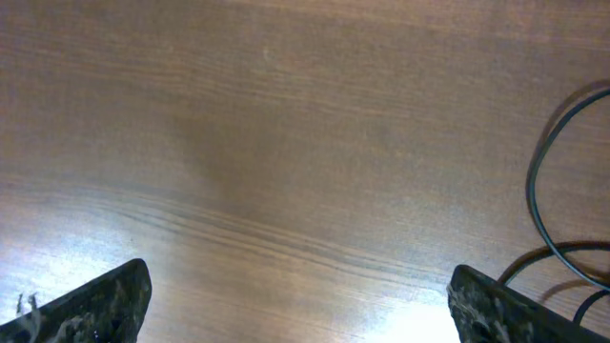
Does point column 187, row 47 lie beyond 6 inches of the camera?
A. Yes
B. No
A
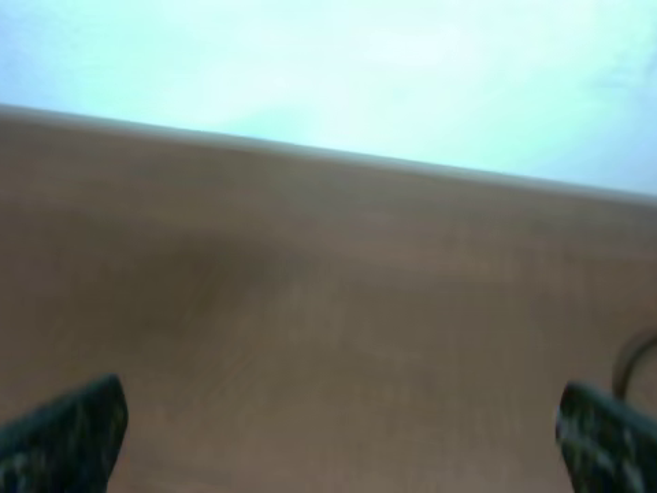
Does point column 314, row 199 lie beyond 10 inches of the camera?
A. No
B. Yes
B
